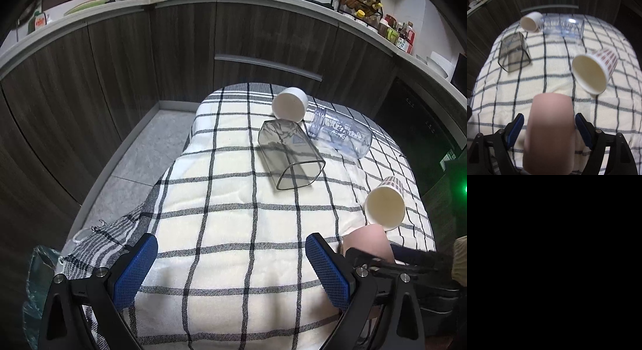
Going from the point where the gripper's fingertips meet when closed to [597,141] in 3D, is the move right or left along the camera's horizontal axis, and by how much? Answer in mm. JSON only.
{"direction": "right", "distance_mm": 47}

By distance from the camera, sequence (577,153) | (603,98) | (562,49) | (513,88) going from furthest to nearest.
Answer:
(562,49) > (513,88) > (603,98) > (577,153)

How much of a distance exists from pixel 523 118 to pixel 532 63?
13.2cm

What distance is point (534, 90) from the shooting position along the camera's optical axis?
0.164 meters

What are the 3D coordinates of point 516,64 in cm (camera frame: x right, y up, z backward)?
(-9.5, 5.9, -19.0)

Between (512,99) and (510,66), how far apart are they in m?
0.090

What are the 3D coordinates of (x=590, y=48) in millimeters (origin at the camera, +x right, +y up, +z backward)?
(101, 108, -196)

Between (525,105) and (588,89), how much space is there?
0.127 meters

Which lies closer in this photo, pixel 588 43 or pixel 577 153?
pixel 577 153

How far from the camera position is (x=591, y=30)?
0.749 ft

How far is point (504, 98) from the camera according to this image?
162 mm

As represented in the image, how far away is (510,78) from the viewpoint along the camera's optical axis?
179 mm

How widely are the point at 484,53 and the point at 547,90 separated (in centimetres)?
97.3

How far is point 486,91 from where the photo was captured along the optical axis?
0.172 metres

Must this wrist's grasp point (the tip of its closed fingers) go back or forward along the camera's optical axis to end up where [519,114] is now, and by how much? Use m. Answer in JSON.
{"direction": "back", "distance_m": 0.026}

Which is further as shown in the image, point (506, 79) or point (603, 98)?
point (506, 79)

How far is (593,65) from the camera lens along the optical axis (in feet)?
0.349

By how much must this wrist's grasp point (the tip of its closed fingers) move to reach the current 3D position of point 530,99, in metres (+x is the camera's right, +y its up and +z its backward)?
(-0.040, 0.020, -0.032)

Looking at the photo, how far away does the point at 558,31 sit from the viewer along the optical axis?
0.222 meters

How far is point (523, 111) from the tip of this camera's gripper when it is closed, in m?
0.060

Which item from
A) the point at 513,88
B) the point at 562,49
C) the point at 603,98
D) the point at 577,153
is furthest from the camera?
the point at 562,49

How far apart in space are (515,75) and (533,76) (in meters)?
0.047

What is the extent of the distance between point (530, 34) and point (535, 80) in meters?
0.181

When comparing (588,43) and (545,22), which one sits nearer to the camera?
(545,22)

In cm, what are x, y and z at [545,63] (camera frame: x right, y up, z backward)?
(-2.1, 5.7, -18.6)

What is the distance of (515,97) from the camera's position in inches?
6.38

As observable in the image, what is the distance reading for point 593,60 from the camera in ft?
0.330
